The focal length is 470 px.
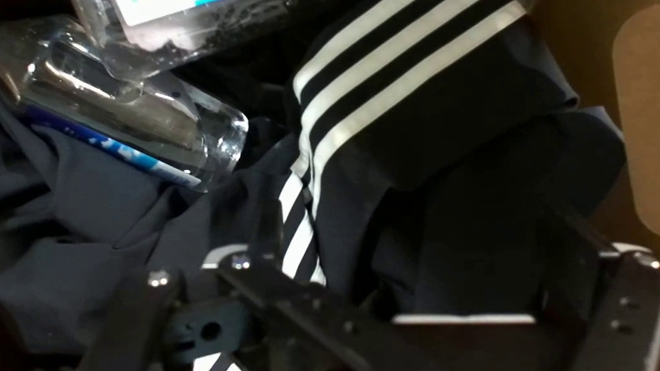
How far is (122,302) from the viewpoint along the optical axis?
100 millimetres

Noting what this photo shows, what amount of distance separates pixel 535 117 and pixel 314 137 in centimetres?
10.9

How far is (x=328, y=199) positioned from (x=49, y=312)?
6.19 inches

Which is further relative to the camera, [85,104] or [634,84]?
[85,104]

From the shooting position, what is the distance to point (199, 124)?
302mm

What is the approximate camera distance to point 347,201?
0.786 ft

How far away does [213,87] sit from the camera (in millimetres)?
309

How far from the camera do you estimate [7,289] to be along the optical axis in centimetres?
24.6

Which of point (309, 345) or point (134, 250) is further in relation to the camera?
point (134, 250)

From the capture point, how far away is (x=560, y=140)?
0.730 feet

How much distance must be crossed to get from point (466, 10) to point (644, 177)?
115 millimetres

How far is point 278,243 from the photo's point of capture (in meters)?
0.130

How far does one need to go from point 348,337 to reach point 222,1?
0.174 metres

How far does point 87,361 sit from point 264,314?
33 mm

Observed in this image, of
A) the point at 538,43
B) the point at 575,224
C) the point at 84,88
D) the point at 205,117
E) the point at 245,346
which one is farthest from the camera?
the point at 205,117

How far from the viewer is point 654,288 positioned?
0.105 m

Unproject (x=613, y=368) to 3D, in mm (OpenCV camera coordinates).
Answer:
(45, 29, 75)

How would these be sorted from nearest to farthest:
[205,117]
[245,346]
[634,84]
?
[245,346], [634,84], [205,117]

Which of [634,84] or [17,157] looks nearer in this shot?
[634,84]

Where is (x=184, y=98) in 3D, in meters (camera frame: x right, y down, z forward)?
(-0.093, -0.055, 0.294)

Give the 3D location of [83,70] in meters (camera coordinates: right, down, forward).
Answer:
(-0.141, -0.066, 0.262)

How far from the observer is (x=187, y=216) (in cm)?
26.6

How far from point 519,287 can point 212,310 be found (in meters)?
0.180
